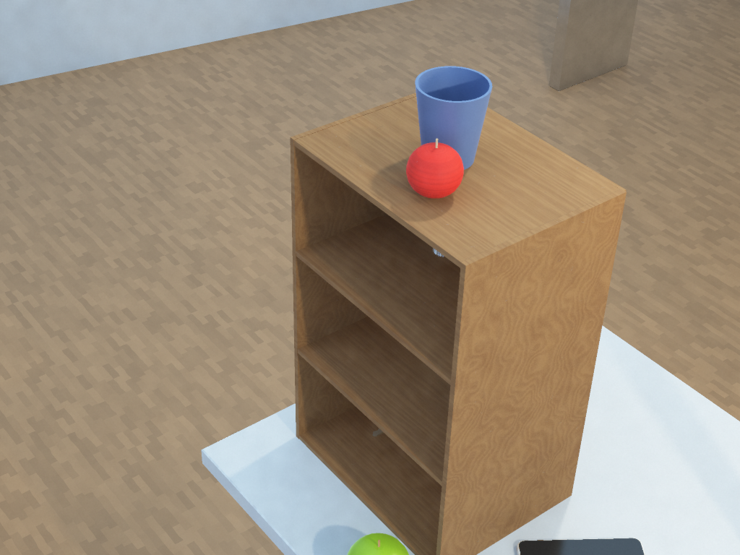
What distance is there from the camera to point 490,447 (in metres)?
1.378

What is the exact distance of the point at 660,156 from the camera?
140.22 inches

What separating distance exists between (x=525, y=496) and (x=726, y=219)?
6.629ft

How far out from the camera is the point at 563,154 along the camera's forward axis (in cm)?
134.7

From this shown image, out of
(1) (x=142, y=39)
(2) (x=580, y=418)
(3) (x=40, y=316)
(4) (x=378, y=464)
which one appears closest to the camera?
(2) (x=580, y=418)

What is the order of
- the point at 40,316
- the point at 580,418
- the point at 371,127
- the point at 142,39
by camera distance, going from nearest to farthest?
the point at 371,127
the point at 580,418
the point at 40,316
the point at 142,39

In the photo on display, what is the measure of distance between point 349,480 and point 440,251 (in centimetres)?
48.6

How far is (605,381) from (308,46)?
2582 mm

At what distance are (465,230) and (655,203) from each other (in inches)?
88.67

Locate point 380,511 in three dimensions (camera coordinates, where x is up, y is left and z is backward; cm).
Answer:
(-30.0, -1.3, -153.3)

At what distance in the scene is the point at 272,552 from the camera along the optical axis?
2.328 meters

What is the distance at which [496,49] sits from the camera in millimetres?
4108

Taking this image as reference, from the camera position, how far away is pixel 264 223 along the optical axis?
3.231 metres

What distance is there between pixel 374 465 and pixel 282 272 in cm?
149.9

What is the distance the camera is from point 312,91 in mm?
3836

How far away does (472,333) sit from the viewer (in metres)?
1.239

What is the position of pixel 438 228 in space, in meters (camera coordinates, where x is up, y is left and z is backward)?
(0.050, -0.070, -1.223)

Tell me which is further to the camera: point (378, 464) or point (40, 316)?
point (40, 316)

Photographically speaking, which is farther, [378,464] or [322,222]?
[378,464]

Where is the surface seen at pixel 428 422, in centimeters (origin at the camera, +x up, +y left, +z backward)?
(-17.5, -7.1, -144.2)

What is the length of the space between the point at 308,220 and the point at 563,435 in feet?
1.347

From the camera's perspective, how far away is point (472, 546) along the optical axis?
1472 millimetres

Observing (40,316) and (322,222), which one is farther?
(40,316)
